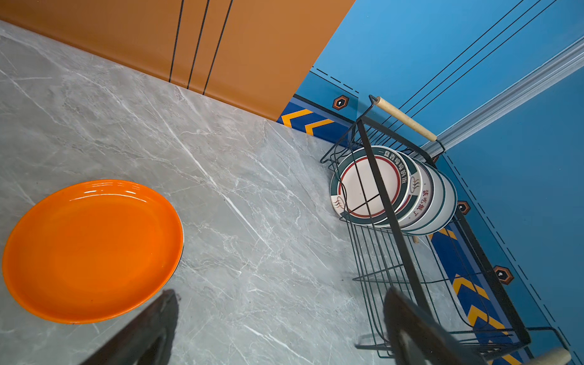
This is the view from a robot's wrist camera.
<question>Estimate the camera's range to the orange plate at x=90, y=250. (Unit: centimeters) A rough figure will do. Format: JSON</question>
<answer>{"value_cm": 23}</answer>
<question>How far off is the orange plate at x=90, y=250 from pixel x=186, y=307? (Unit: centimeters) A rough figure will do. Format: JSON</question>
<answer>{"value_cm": 13}</answer>
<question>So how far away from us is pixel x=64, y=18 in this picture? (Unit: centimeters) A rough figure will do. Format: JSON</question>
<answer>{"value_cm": 34}</answer>
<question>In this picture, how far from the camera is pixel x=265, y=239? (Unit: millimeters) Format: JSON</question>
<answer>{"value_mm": 384}</answer>
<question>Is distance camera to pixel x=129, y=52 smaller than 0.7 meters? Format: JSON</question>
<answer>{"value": true}</answer>
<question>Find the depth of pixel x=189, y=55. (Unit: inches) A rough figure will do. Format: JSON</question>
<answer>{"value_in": 17}</answer>
